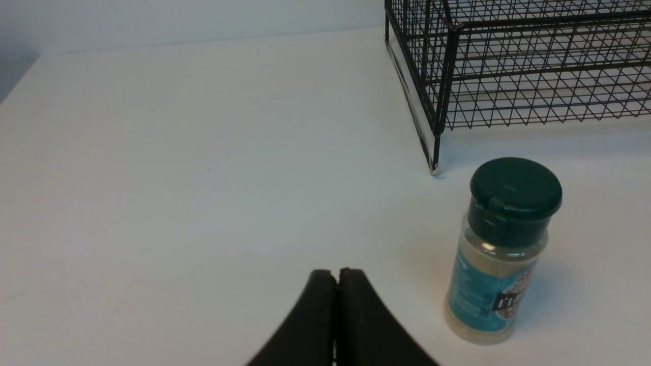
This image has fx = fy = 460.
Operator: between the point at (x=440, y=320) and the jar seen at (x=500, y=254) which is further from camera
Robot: As for the point at (x=440, y=320) and the jar seen at (x=500, y=254), the farther away is the point at (x=440, y=320).
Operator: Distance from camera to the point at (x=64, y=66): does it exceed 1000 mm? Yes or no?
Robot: no
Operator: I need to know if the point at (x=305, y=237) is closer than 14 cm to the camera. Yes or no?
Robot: no
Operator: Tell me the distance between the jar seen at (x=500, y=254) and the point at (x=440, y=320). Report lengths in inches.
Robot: Going straight from the jar seen at (x=500, y=254) to the point at (x=440, y=320) covers 3.2 in.
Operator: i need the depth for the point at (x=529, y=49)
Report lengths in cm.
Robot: The distance between the lens and the point at (x=529, y=49) is 50.2 cm.
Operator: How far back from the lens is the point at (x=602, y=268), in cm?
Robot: From where the picture was taken, the point at (x=602, y=268) is about 29.5 cm away.
